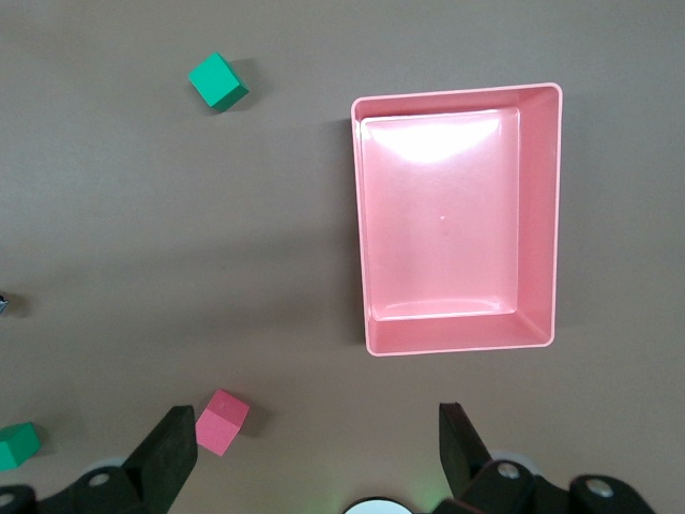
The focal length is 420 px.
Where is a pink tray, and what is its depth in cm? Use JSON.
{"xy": [457, 166], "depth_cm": 57.8}
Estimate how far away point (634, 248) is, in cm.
59.5
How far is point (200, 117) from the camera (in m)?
0.577
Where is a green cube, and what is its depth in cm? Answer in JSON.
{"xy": [215, 79], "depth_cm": 51.8}
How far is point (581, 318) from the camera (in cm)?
62.1
